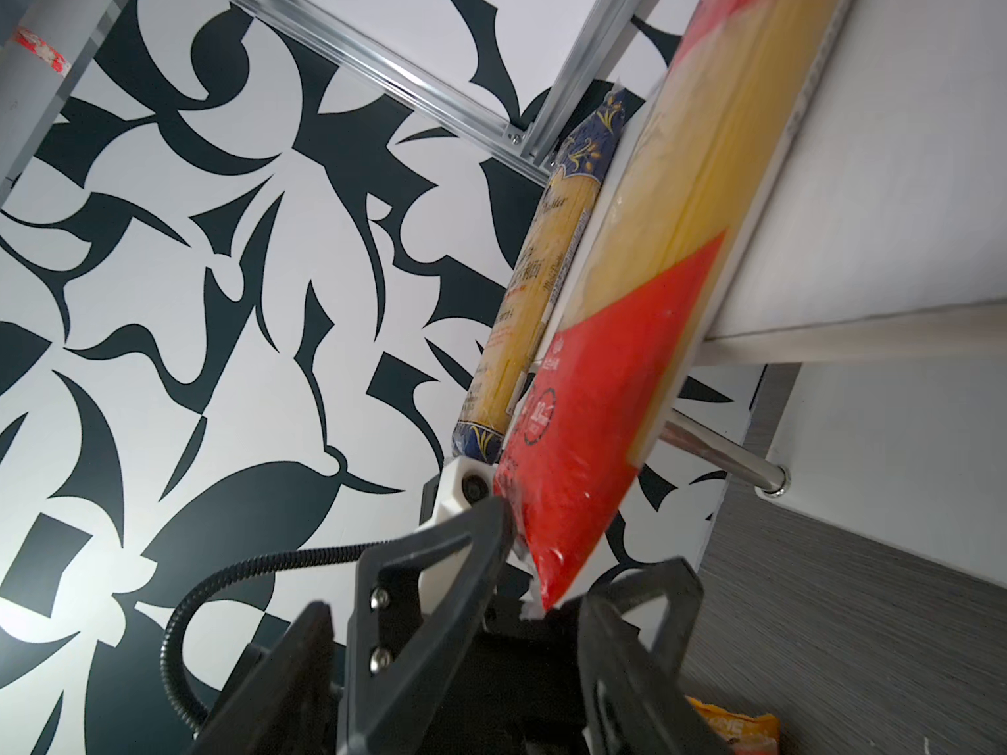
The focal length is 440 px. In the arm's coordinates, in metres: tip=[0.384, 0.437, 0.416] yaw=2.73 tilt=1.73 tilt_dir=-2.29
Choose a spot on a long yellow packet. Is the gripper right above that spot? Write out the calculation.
Long yellow packet: pixel (584, 158)
Spot straight below the gripper: (651, 721)
Error right in the picture ≈ 0.195 m (measured in the arm's xy plane; from this camera angle, the point appears left of the landing spot)
Error up in the picture ≈ 0.265 m
Picture right, in the arm's axes = (cos(yaw), sin(yaw)) = (cos(2.73), sin(2.73)) = (-0.916, 0.400)
Picture up, in the arm's axes = (-sin(yaw), cos(yaw)) = (-0.400, -0.916)
Move = error right × picture right + error up × picture up = 0.195 × (-0.916, 0.400) + 0.265 × (-0.400, -0.916) = (-0.285, -0.165) m
Goal = tip + move = (0.384, 0.437) + (-0.285, -0.165) = (0.099, 0.272) m
Length of the move = √((-0.285)² + (-0.165)²) = 0.329 m
Lined up (within 0.02 m)? 0.329 ≥ 0.02, so no
